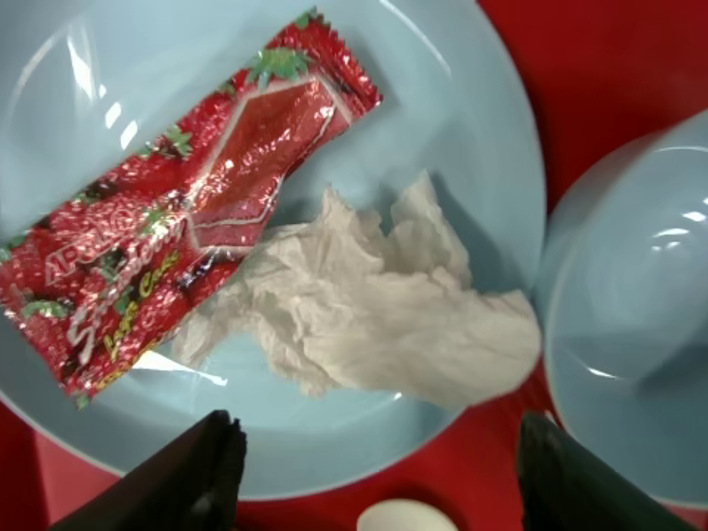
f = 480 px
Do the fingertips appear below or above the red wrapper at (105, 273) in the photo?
Below

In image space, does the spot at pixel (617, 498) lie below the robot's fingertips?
Yes

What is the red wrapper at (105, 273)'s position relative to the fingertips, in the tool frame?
Left by 8.4cm, up by 0.6cm, forward by 6.0cm

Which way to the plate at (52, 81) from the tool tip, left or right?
Left

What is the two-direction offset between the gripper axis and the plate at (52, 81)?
Left by 9.7cm, up by 6.0cm

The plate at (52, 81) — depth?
14.2cm

